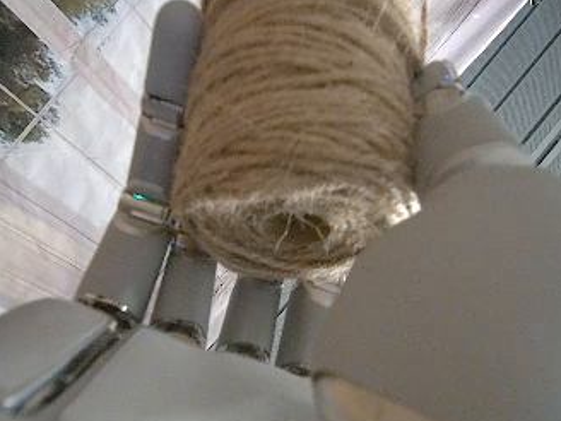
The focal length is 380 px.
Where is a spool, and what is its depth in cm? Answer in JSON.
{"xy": [305, 96], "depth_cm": 8.5}
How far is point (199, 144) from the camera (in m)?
0.092
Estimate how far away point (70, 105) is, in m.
0.541
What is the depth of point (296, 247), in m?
0.104
